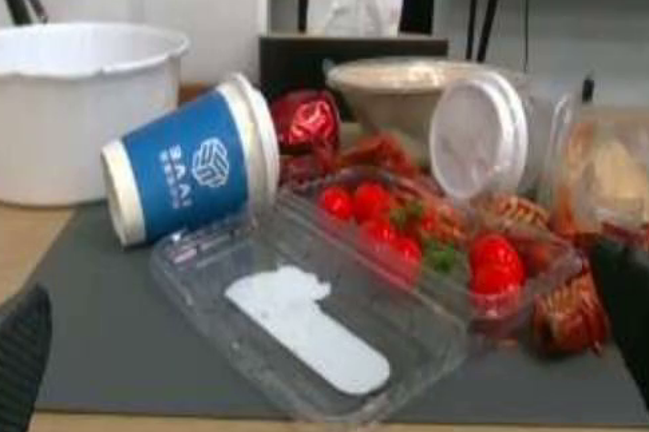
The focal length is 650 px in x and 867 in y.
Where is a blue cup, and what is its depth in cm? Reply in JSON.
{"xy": [196, 167], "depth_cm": 45.0}
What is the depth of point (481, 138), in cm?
49.1
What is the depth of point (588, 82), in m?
2.850
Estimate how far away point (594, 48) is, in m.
2.874
